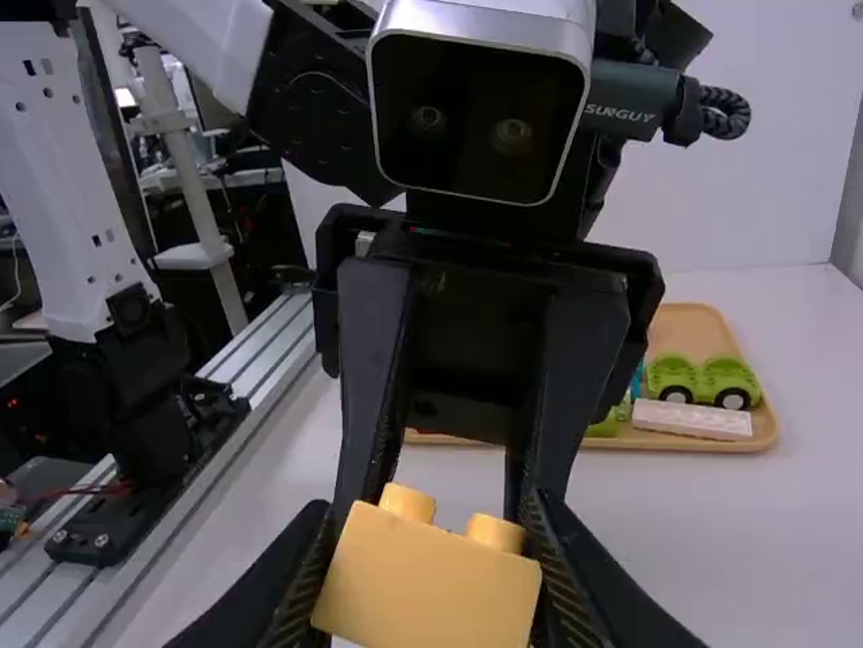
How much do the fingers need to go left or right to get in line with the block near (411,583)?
0.004 metres to the left.
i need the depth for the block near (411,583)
0.079 metres.
